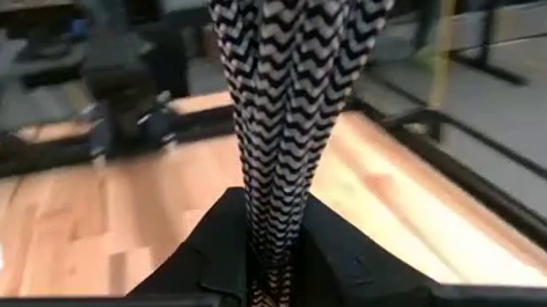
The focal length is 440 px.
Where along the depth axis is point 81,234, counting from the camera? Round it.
around 49cm
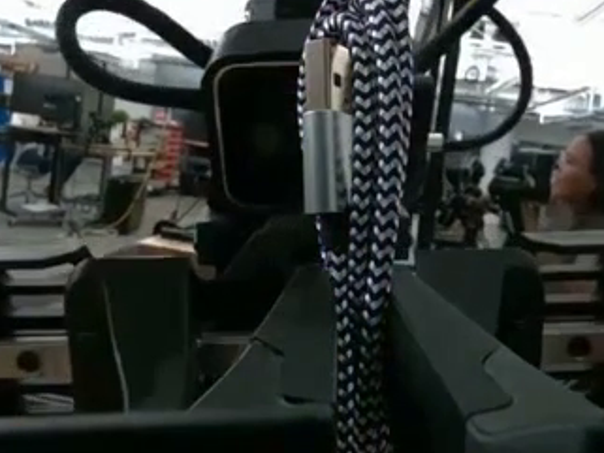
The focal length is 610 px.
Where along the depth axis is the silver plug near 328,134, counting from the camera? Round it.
around 9cm
